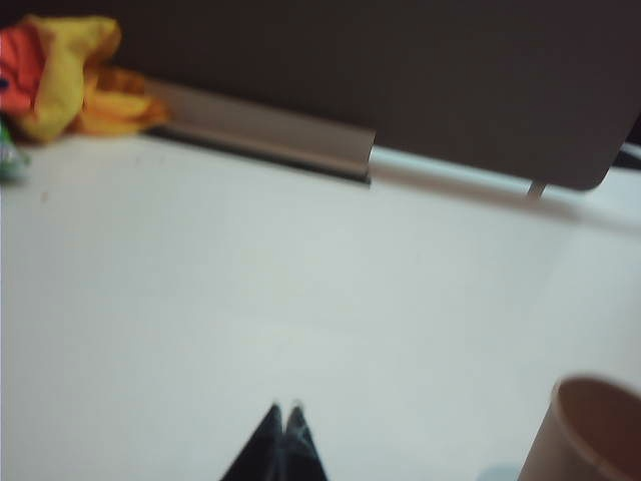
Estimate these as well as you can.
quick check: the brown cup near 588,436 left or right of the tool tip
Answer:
right
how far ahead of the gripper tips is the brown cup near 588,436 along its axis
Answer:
about 10.8 centimeters
